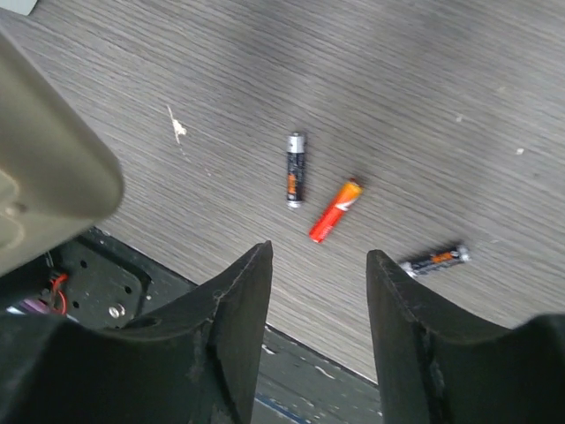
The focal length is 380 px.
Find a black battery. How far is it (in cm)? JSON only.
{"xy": [296, 168], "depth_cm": 21.6}
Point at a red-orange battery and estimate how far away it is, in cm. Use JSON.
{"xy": [335, 210], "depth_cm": 21.8}
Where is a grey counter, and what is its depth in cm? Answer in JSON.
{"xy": [523, 88], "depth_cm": 18.3}
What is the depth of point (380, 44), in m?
0.194
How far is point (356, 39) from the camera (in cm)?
19.6
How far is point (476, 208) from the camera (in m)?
0.206
